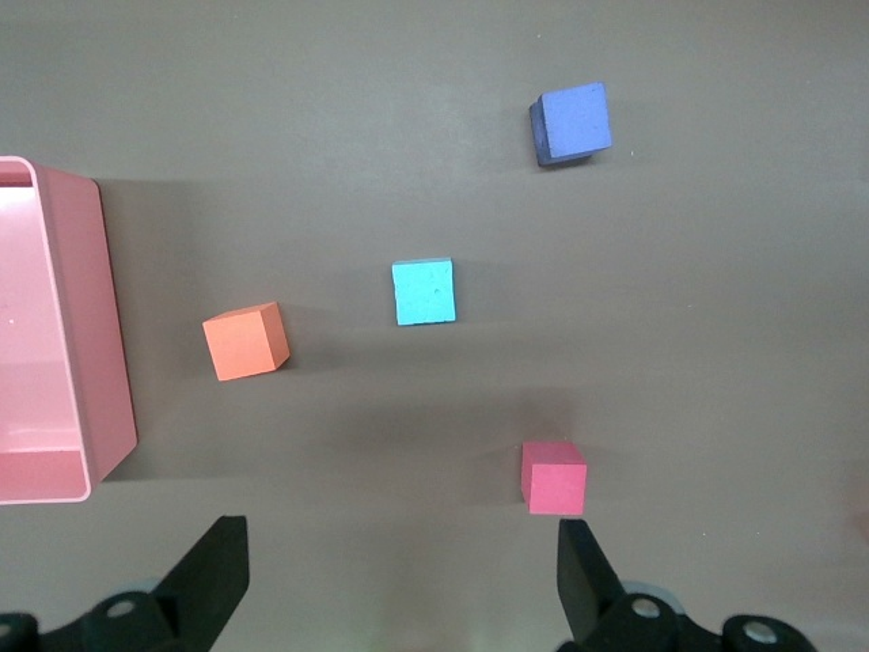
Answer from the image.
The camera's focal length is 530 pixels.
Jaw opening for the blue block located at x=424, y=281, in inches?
2.2 in
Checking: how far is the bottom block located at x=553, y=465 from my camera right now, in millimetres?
555 mm
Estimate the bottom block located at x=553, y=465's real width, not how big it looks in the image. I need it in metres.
0.068 m
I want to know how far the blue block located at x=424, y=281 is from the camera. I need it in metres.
0.513 m
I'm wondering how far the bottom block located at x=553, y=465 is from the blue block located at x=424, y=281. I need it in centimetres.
23.6 cm
